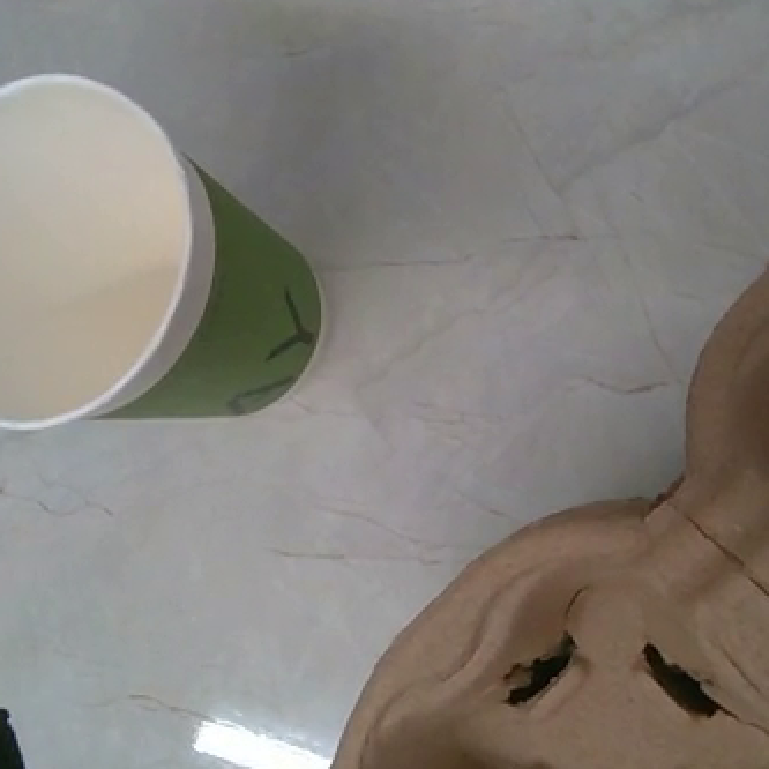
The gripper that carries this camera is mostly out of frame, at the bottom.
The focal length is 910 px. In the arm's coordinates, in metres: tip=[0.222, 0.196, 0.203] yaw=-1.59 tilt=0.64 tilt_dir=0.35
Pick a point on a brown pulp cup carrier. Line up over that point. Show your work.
Brown pulp cup carrier: pixel (631, 749)
Going straight down, the gripper lands at: (607, 632)
Offset right in the image ≈ 0.004 m
Offset up in the image ≈ -0.028 m
Image right, in the arm's axes = (cos(yaw), sin(yaw)) = (cos(-1.59), sin(-1.59)) = (-0.019, -1.000)
Image up, in the arm's axes = (-sin(yaw), cos(yaw)) = (1.000, -0.019)
Move = offset right · image right + offset up · image up = 0.004 · (-0.019, -1.000) + (-0.028) · (1.000, -0.019) = (-0.028, -0.003) m
Goal = tip + move = (0.222, 0.196) + (-0.028, -0.003) = (0.194, 0.193) m
Distance to move = √((-0.028)² + (-0.003)²) = 0.028 m
Already lined up (within 0.02 m)? 0.028 ≥ 0.02, so no
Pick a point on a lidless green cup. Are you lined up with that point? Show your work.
Lidless green cup: pixel (77, 273)
Going straight down, the gripper lands at: (607, 632)
Offset right in the image ≈ -0.151 m
Offset up in the image ≈ 0.101 m
Image right, in the arm's axes = (cos(yaw), sin(yaw)) = (cos(-1.59), sin(-1.59)) = (-0.019, -1.000)
Image up, in the arm's axes = (-sin(yaw), cos(yaw)) = (1.000, -0.019)
Move = offset right · image right + offset up · image up = -0.151 · (-0.019, -1.000) + 0.101 · (1.000, -0.019) = (0.104, 0.149) m
Goal = tip + move = (0.222, 0.196) + (0.104, 0.149) = (0.326, 0.345) m
Distance to move = √(0.104² + 0.149²) = 0.182 m
Lined up (within 0.02 m)? 0.182 ≥ 0.02, so no
